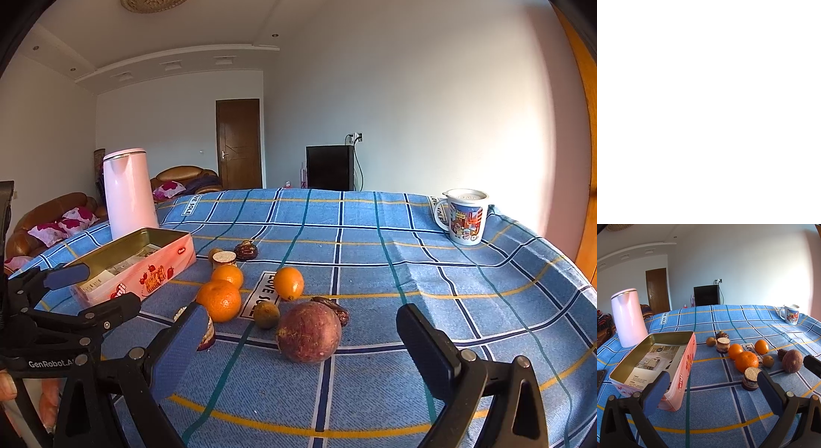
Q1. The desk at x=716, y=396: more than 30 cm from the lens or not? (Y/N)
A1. N

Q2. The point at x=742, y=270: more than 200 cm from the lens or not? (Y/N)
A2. N

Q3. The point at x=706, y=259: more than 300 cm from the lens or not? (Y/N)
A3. N

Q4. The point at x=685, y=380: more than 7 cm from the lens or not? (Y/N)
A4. Y

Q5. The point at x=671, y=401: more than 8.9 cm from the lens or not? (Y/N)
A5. Y

